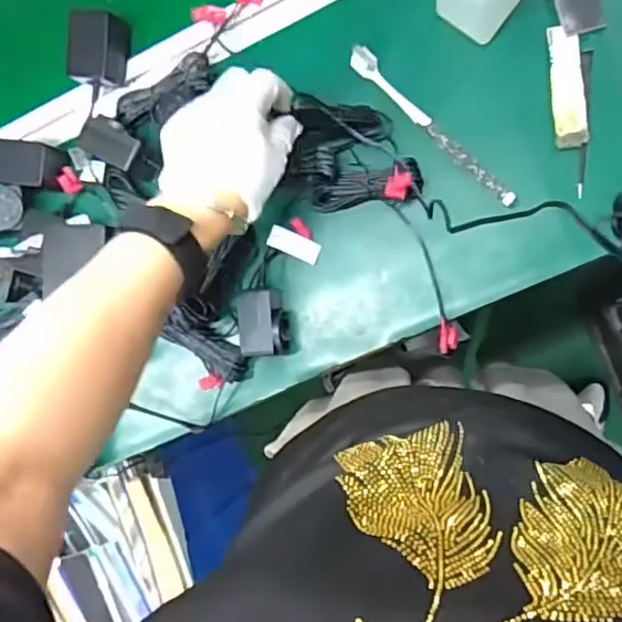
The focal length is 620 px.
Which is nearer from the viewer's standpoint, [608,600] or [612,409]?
[608,600]

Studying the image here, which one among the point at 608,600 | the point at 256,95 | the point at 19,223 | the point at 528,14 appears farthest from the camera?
the point at 19,223

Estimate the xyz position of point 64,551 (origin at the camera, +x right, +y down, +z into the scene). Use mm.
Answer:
(-339, 335, 880)

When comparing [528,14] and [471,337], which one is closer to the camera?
[528,14]

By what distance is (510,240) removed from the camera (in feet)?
1.68

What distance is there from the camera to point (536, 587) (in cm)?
20.5

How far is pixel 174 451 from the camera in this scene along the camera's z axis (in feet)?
3.71

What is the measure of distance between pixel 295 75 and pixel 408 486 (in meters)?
0.38

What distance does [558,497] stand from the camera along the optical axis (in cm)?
25.9

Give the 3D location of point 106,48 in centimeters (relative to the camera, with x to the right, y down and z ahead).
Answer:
(-17.5, -22.6, 57.2)

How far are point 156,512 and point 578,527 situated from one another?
0.65 metres

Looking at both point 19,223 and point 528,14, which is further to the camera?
point 19,223

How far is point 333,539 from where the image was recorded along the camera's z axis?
0.732ft

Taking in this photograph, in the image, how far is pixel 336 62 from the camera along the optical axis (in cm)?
53.8

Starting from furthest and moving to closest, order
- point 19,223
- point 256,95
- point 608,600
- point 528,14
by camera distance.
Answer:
point 19,223 > point 528,14 > point 256,95 > point 608,600

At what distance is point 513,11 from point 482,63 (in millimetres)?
45

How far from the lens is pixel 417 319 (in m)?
0.53

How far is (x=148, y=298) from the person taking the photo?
1.301 feet

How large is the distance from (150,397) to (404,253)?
0.27 meters

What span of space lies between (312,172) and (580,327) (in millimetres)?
883

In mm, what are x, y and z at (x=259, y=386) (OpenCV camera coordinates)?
(-47, 70, 578)

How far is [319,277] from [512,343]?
0.82 m

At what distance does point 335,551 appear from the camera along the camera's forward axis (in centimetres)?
21.6
